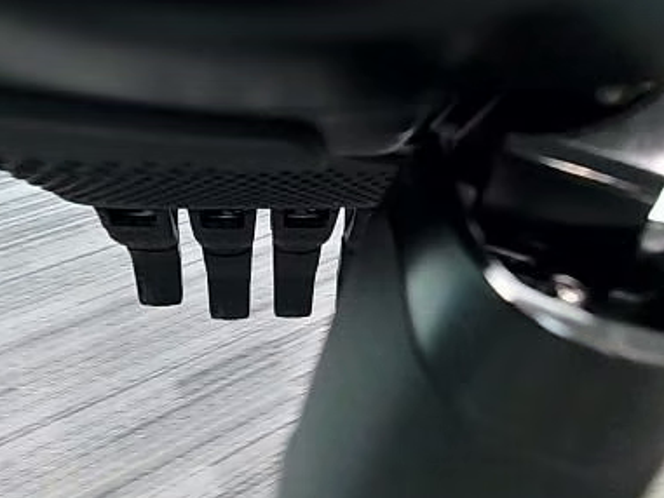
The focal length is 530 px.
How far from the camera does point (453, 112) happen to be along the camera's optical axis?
6.4 centimetres

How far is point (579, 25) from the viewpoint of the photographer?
0.054 m

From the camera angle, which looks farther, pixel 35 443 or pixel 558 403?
pixel 35 443

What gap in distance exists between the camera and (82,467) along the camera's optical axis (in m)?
0.596

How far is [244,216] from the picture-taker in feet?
0.391

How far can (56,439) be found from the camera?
1.979 ft

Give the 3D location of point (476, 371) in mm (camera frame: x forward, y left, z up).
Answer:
(61, -16, -14)

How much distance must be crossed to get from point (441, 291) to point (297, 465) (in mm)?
50

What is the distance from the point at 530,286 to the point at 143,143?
4.9cm

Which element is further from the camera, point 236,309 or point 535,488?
point 236,309

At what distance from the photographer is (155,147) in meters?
0.063

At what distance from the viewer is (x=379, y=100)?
6.2 centimetres

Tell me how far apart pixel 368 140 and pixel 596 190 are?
27 millimetres

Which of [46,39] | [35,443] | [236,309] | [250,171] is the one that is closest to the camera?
[46,39]

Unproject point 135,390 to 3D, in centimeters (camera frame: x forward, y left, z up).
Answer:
(65.2, 25.3, -18.2)

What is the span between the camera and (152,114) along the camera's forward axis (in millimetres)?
58

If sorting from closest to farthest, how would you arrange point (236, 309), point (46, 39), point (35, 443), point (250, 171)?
point (46, 39) < point (250, 171) < point (236, 309) < point (35, 443)

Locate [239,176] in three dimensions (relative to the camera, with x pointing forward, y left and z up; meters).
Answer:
(0.078, 0.014, 0.011)

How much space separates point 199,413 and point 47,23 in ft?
2.185

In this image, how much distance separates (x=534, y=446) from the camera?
0.063 meters

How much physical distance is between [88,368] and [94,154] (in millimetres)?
674

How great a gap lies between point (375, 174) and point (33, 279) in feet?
2.440
